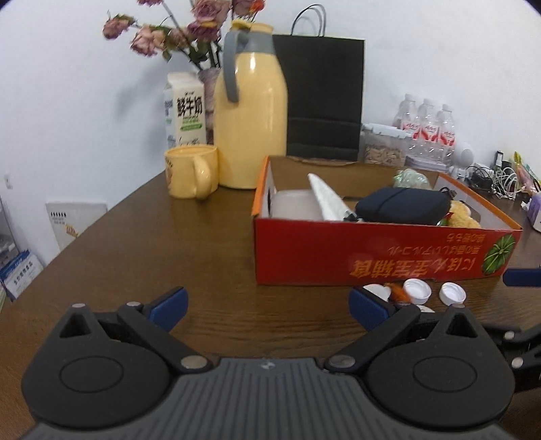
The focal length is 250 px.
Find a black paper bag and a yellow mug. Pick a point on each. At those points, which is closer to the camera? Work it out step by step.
Black paper bag: pixel (324, 69), depth ≈ 46.3 cm
Yellow mug: pixel (190, 167), depth ≈ 38.3 cm
Depths: 38.3 < 46.3
Closer to the camera: yellow mug
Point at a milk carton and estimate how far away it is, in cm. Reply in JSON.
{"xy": [185, 90], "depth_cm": 44.6}
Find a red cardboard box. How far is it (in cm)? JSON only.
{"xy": [301, 249], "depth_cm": 20.4}
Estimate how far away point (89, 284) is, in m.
0.211
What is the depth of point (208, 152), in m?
0.395
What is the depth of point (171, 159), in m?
0.385
